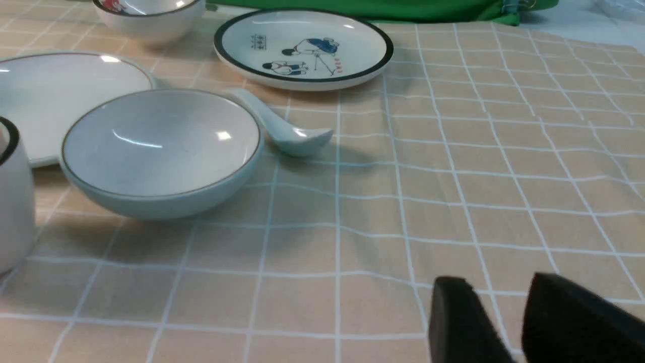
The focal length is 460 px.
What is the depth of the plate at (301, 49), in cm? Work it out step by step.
Actual span ~ 18.5 cm
Edges: (215, 49), (392, 49)
Span in pixels = 392 - 215 = 177 px
Depth = focal length * actual span / span in pixels = 460 * 18.5 / 177 = 48.1 cm
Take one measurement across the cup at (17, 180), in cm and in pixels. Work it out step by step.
Actual span ~ 8.0 cm
Edges: (17, 129), (17, 263)
Span in pixels = 263 - 129 = 134 px
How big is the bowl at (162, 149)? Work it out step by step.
Actual span ~ 12.4 cm
Edges: (60, 154), (259, 154)
Span in pixels = 259 - 60 = 199 px
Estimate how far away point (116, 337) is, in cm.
24.6
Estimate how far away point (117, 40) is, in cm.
51.3
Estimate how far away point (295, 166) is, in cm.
36.6
